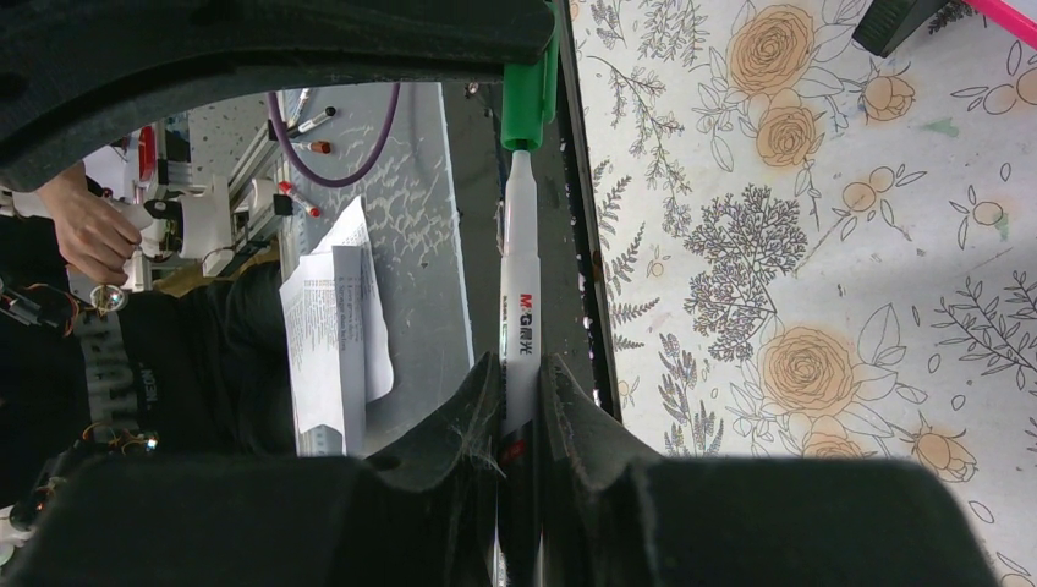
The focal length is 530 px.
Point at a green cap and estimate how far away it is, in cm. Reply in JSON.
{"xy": [531, 80], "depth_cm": 13.8}
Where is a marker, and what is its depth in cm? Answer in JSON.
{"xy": [286, 186], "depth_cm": 72.7}
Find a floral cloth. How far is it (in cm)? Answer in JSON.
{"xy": [815, 170], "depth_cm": 22.9}
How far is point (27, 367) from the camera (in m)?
0.822
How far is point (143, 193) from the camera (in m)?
2.017
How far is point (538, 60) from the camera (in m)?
0.138
